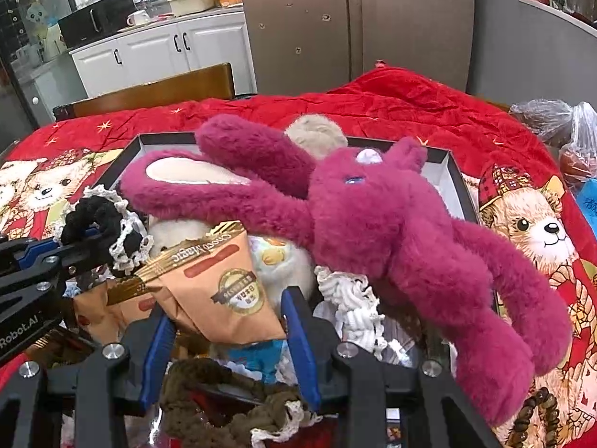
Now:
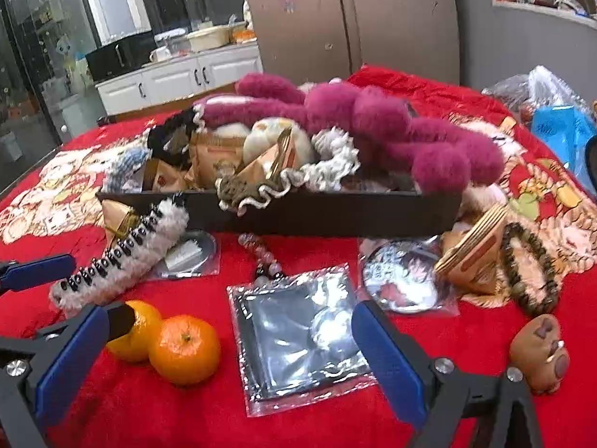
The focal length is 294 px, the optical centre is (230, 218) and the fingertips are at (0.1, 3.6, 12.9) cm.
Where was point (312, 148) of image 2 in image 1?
[313, 283]
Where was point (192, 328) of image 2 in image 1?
out of view
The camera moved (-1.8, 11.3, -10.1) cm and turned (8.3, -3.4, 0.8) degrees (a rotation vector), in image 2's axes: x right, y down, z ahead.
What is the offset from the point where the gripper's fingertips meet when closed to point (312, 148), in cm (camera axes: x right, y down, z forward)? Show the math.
Match in image 1: (313, 283)
Lens distortion: small
With the camera's turn undone = (313, 283) rotated by (-8.3, 3.4, -0.8) degrees = (338, 330)
Parallax in y = 330 − 148 = 182 px
Pixels from centre = 330 − 218 = 112 px
Depth = (focal length × move down − pixels from centre × move ahead) ÷ parallax = (294 × 11.3 − 112 × (-10.1)) ÷ 182 = (3322.2 − (-1131.2)) ÷ 182 = 4453.4 ÷ 182 = 24.5 cm
Right of the camera ≈ 7.1 cm
Down from the camera ≈ -6.0 cm
Offset = (right, down, depth) − fingertips = (7.1, -6.0, 24.5) − (0.1, 3.6, 12.9) = (7.0, -9.6, 11.6) cm
Between the fingers? no
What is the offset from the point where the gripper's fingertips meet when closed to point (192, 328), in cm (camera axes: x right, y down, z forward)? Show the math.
Match in image 1: out of view, so can't triangulate
Depth ≈ 14.2 cm
Right of the camera ≈ -2.0 cm
Down from the camera ≈ 5.6 cm
Offset = (right, down, depth) − fingertips = (-2.0, 5.6, 14.2) − (0.1, 3.6, 12.9) = (-2.1, 2.0, 1.3) cm
Between the fingers? no
